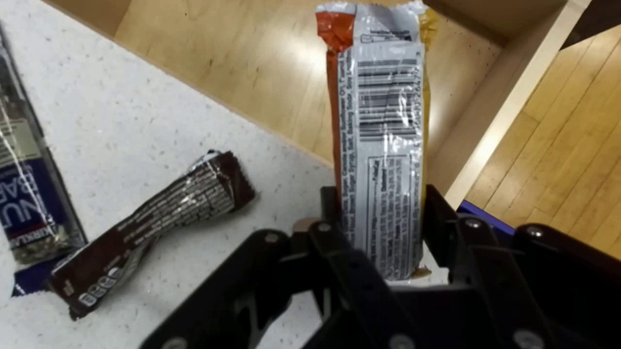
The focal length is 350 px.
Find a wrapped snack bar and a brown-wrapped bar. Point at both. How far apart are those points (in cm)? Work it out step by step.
Wrapped snack bar: pixel (381, 106), depth ≈ 13.9 cm
Brown-wrapped bar: pixel (159, 223), depth ≈ 17.5 cm
Offset across the image ≈ 11.5 cm
Depth offset = 17.5 − 13.9 = 3.6 cm
Straight-line distance = √(offset across the image² + depth offset²) = √(11.5² + 3.6²) = 12.1 cm
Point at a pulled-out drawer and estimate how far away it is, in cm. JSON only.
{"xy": [232, 58], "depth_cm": 35.2}
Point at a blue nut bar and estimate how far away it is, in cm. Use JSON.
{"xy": [26, 180], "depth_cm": 19.9}
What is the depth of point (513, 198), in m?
1.010
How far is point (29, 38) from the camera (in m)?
0.209
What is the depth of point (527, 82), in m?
0.242
